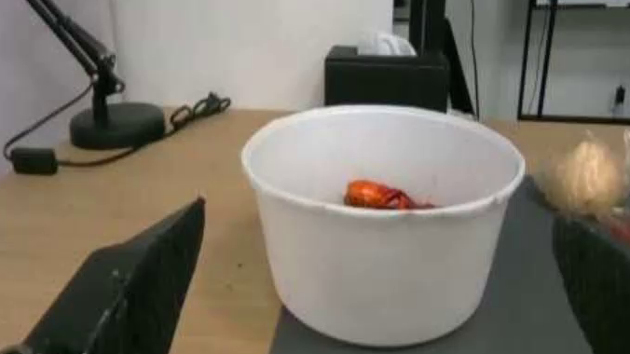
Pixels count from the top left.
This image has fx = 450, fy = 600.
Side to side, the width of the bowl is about 6.9 in.
